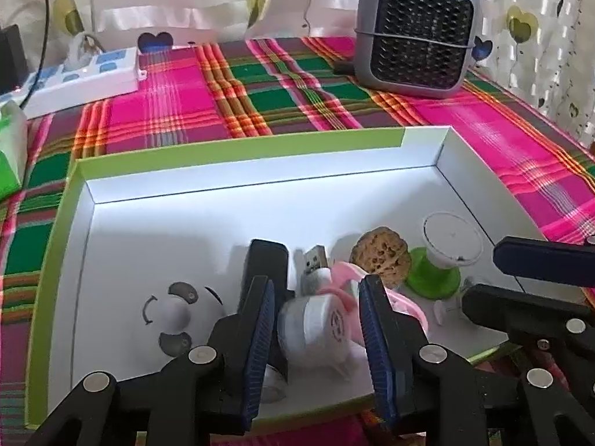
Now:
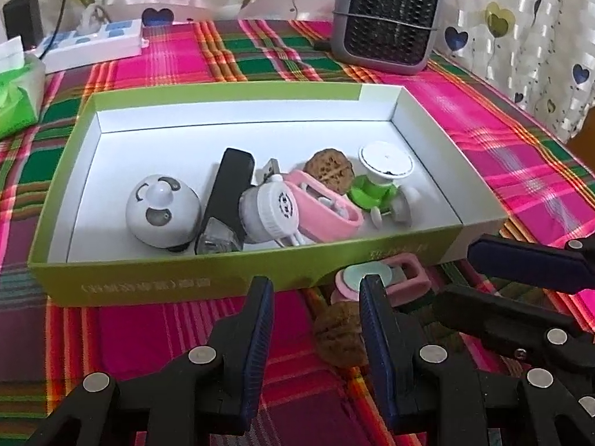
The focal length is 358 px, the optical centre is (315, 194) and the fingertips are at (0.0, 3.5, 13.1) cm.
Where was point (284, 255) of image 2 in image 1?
[338, 393]
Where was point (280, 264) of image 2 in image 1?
[334, 404]
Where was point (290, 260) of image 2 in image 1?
[346, 400]
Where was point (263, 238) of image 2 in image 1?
[310, 366]
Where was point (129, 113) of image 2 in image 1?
[125, 180]
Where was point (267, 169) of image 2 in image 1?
[310, 257]
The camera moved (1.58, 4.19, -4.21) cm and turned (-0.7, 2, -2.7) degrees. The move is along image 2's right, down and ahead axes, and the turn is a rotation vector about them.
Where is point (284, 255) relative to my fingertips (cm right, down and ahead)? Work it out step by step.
Same point in image 1: (338, 393)
Lens distortion: too large to triangulate
Depth by eye ~ 14.3 cm
Right of the camera = (x - centre x) * depth / focal length = (284 - 315) * 14.3 / 358 = -1.2 cm
Down from the camera = (y - centre y) * depth / focal length = (255 - 194) * 14.3 / 358 = 2.4 cm
From the fingertips = (right, down, depth) - fingertips = (-1.2, 2.4, 14.3) - (0.0, 3.5, 13.1) = (-1.2, -1.1, 1.2) cm
Is that point where the fingertips would close? maybe
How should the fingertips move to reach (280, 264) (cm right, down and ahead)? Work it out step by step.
Same point in image 1: (334, 404)
Lens distortion: too large to triangulate
Depth by eye ~ 14.7 cm
Right of the camera = (x - centre x) * depth / focal length = (280 - 315) * 14.7 / 358 = -1.4 cm
Down from the camera = (y - centre y) * depth / focal length = (264 - 194) * 14.7 / 358 = 2.9 cm
From the fingertips = (right, down, depth) - fingertips = (-1.4, 2.9, 14.7) - (0.0, 3.5, 13.1) = (-1.4, -0.6, 1.6) cm
Is that point where the fingertips would close? no
